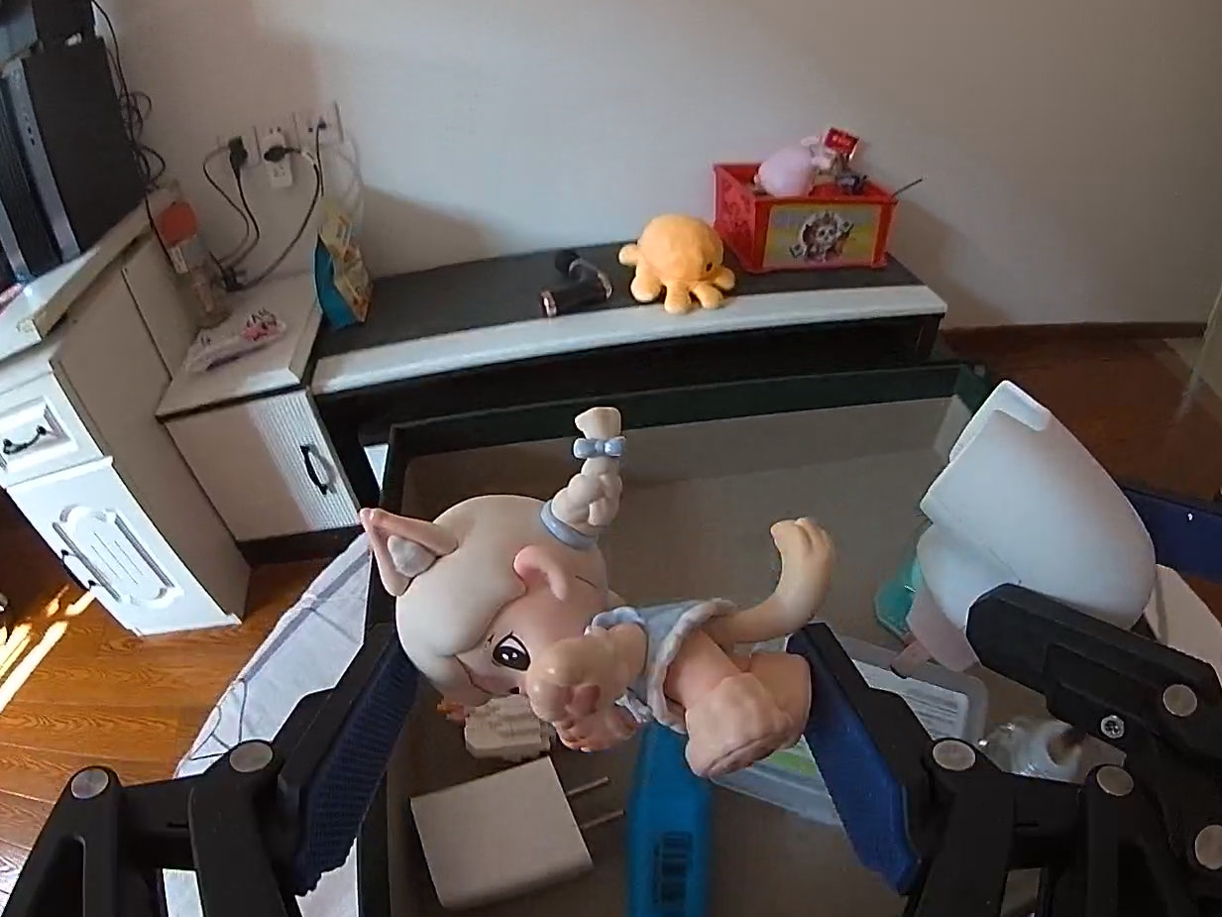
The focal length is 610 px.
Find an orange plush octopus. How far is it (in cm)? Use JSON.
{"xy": [682, 264], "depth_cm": 98.3}
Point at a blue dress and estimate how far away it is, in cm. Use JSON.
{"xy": [667, 643], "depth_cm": 8.9}
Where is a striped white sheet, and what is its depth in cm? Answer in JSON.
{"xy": [253, 693], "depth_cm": 22.0}
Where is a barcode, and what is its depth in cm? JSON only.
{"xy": [664, 879], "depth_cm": 15.7}
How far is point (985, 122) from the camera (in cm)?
112.4
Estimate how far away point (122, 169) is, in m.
0.759
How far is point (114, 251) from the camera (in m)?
0.727
